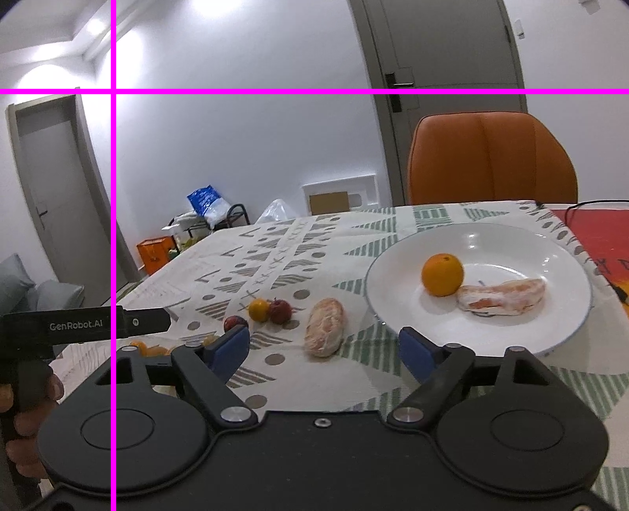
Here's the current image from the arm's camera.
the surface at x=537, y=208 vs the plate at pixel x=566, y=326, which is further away the surface at x=537, y=208
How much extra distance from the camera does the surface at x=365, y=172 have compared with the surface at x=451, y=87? approximately 0.38 metres
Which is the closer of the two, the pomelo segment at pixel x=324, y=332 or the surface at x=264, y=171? the pomelo segment at pixel x=324, y=332
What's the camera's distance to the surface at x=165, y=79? approximately 1.68 metres
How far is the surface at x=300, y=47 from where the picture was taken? approximately 1.41 metres
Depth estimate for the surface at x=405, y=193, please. approximately 1.69 metres
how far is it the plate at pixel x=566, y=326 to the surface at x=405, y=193 approximately 1.63 metres
